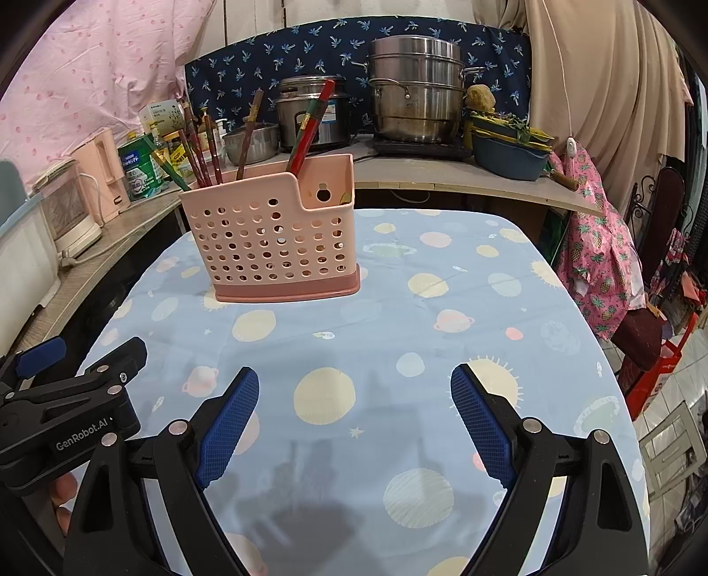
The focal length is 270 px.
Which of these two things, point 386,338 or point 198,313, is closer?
point 386,338

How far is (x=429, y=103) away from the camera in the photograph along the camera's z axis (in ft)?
1.846

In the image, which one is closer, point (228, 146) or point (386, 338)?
point (386, 338)

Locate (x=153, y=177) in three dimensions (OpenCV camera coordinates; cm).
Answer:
(-62.8, -37.2, 62.0)

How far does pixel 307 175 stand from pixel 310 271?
107 mm

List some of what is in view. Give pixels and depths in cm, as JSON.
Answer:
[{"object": "steel steamer pot", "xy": [416, 91], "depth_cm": 54.0}]

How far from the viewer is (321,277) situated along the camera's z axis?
0.987ft

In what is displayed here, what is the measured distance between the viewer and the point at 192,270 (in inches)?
14.91

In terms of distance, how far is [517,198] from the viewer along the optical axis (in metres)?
0.513

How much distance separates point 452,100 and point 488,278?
575mm

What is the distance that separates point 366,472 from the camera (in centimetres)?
16.9

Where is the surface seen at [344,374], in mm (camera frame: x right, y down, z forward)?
(-10, 67, 234)

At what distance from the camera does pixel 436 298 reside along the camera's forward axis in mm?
300

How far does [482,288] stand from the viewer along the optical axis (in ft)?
1.009

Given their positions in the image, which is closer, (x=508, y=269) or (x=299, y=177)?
(x=299, y=177)

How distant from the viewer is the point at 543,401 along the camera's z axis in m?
0.190

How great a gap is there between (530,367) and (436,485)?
14.3cm

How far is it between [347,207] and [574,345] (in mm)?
287
